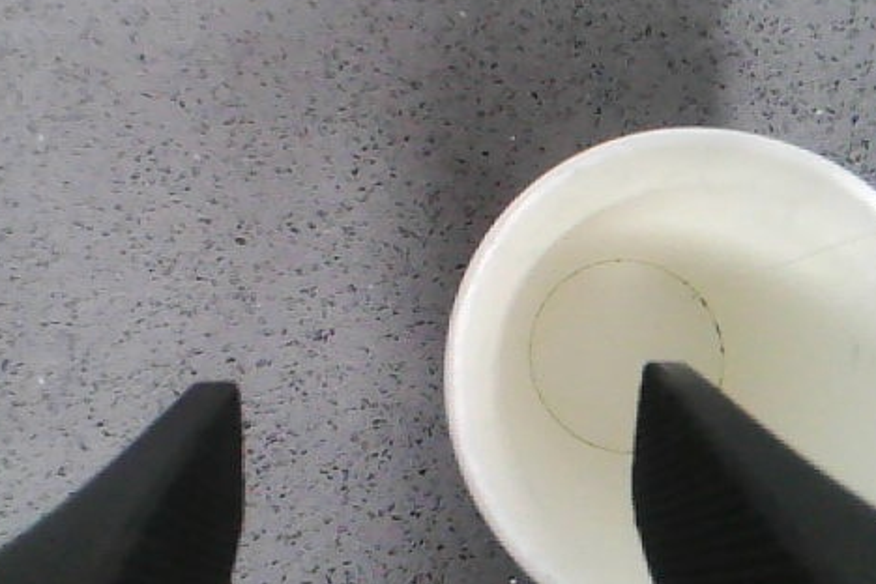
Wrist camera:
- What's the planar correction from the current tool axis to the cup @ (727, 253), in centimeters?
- 7 centimeters right; 2 centimeters down.
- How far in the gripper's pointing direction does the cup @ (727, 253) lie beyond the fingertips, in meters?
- 0.10 meters.
